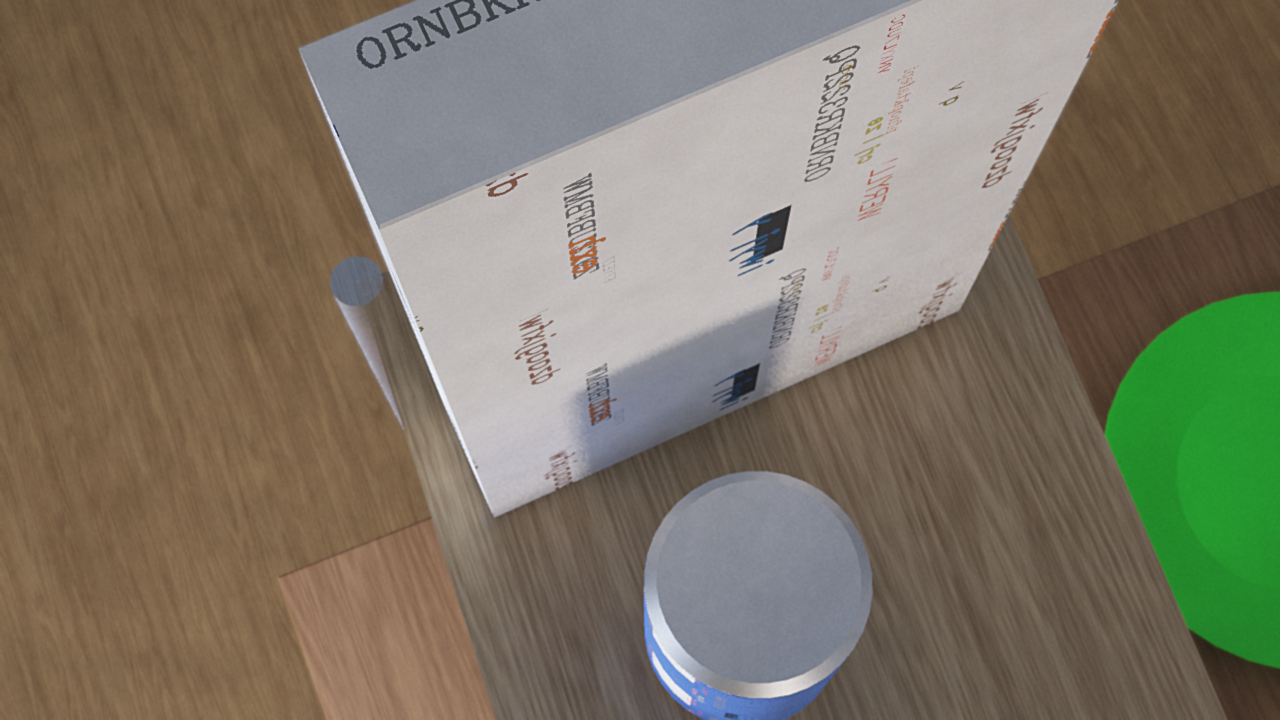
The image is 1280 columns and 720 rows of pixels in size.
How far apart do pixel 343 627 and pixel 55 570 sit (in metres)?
0.99

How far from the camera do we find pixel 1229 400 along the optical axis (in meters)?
1.28

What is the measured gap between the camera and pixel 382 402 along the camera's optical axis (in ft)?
7.12

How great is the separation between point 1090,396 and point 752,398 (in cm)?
63.3

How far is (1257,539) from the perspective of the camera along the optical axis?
1252mm

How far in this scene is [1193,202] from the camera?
2.24 meters

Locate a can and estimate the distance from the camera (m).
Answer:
(754, 596), 0.589 m

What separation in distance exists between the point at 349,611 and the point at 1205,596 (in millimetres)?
577

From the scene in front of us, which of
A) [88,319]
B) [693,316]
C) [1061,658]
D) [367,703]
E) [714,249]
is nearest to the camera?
[714,249]

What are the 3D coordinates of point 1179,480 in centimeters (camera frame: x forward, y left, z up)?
(126.4, -37.1, -8.3)

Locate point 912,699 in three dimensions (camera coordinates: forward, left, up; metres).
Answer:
(0.688, -0.102, -0.127)

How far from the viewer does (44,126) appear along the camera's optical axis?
227.6 cm

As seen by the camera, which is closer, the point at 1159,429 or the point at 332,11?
the point at 1159,429

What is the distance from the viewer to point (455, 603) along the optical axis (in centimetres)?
124.7

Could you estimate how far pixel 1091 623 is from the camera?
2.282ft

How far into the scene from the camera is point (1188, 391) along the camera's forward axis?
127.8 centimetres

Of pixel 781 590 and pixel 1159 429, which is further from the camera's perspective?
pixel 1159 429

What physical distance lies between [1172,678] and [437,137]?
0.41 metres
